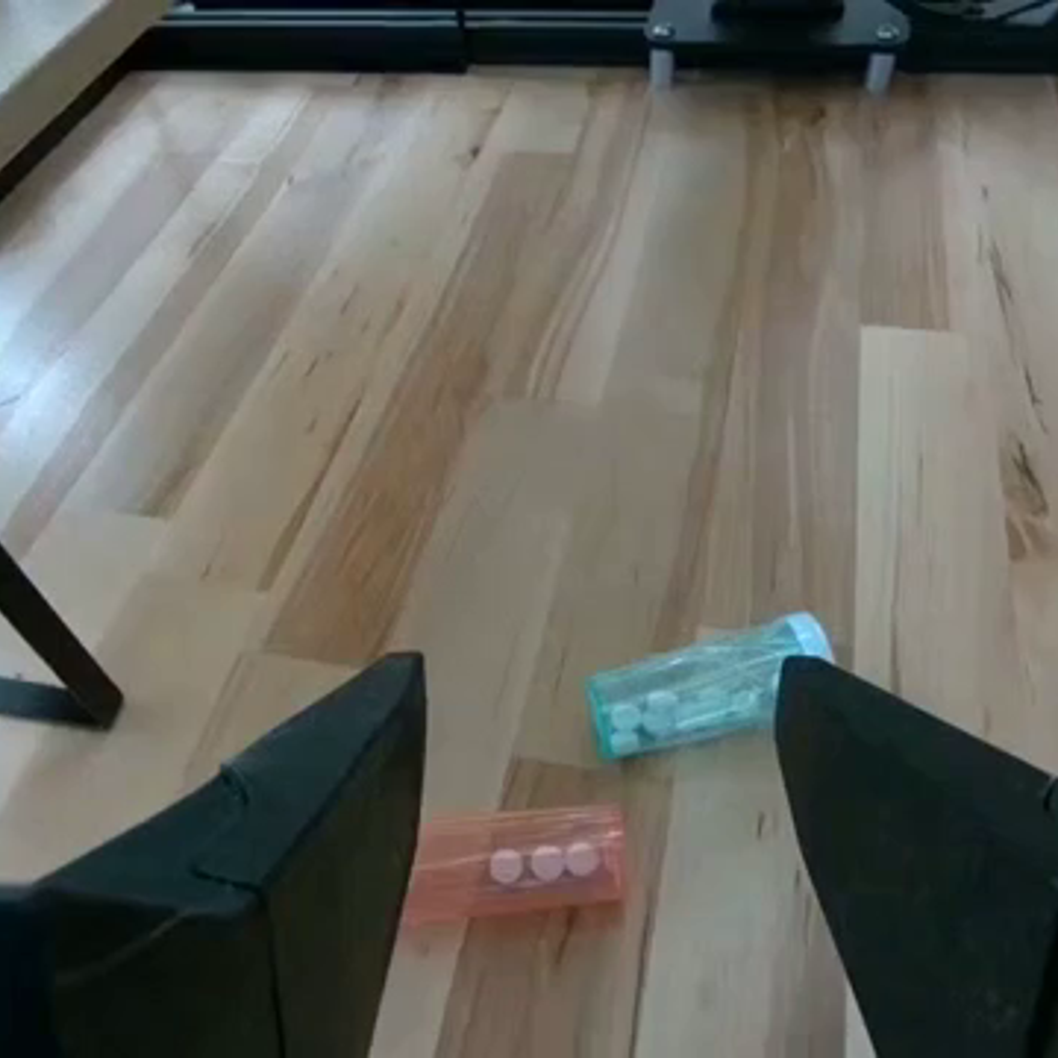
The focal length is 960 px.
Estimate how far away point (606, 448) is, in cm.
32.1
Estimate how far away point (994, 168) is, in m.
0.407
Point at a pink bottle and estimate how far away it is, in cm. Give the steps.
Position in the image: (504, 862)
Endpoints: (507, 811), (517, 913)
Size in the image = √((517 − 507)² + (913 − 811)²) = 102 px
Real size ≈ 2.4 cm
Distance from the camera = focal length × real size / size in the image = 960 × 2.4 / 102 = 22.6 cm
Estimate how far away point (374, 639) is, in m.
0.281
